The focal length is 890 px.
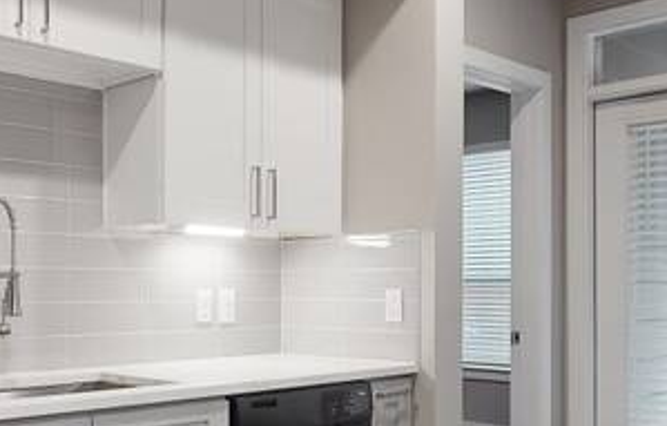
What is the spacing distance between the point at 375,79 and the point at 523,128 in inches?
48.3

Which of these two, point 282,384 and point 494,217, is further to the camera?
point 494,217

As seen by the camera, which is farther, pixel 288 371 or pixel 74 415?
pixel 288 371

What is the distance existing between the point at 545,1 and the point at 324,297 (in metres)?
1.94

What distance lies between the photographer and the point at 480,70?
4006 mm

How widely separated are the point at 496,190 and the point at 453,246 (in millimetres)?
2798

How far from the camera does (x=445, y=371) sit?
10.7 ft

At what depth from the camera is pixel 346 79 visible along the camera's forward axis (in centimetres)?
350

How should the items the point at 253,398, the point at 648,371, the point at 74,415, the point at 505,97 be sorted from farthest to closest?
the point at 505,97
the point at 648,371
the point at 253,398
the point at 74,415

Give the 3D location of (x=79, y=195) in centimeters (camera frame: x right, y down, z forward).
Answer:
(-82, -6, 282)

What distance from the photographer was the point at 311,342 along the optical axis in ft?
11.4

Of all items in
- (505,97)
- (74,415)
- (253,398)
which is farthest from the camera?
(505,97)

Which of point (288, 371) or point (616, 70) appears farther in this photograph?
point (616, 70)

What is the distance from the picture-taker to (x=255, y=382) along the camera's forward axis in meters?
2.55

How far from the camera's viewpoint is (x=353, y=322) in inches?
133

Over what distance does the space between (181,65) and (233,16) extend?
31 cm

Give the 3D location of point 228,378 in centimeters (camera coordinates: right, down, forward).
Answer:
(-31, 49, 260)

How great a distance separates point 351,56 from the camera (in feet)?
11.5

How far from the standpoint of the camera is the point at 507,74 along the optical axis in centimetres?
414

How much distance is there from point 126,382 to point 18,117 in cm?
88

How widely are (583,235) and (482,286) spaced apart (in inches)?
65.0

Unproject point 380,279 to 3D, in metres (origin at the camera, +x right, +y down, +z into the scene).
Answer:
(0.17, 0.25, 3.34)

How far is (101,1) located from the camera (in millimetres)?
2580
